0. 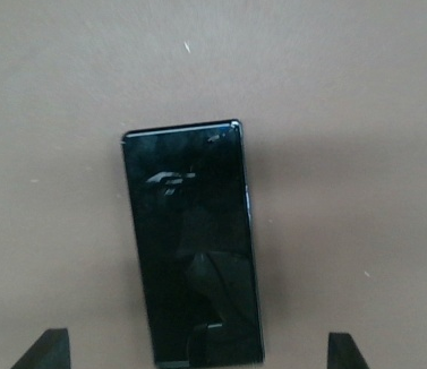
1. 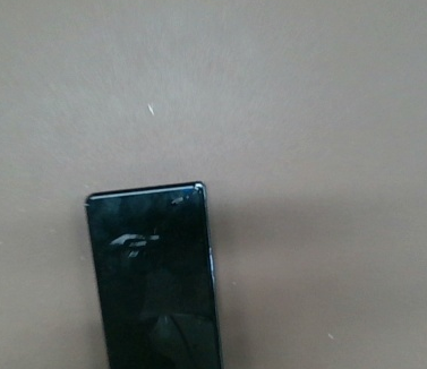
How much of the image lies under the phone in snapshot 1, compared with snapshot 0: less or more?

Less

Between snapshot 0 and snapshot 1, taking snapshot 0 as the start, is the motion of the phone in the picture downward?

Yes

